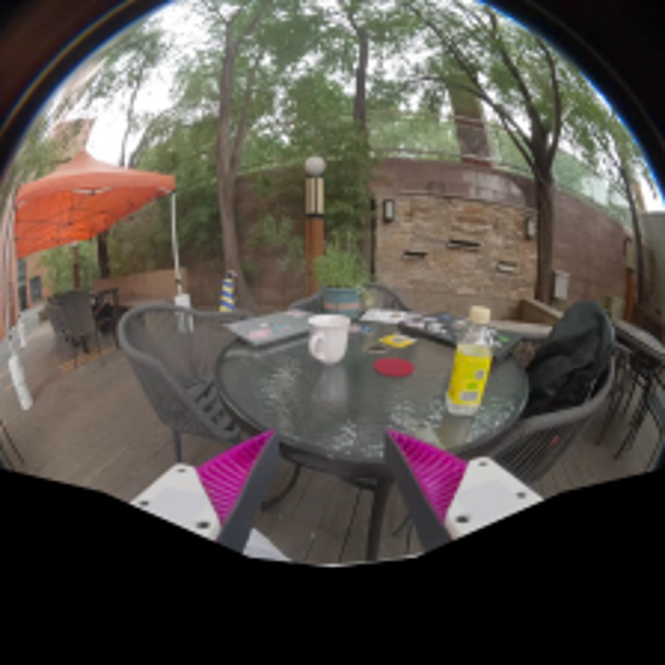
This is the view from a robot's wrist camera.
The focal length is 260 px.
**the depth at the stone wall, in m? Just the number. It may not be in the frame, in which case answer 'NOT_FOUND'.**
3.14

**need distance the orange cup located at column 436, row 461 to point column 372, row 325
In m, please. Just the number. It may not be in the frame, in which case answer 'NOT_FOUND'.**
NOT_FOUND

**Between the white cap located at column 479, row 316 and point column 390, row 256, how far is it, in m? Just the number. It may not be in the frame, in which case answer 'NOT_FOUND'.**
3.24

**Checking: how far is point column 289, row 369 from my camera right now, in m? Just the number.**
0.55

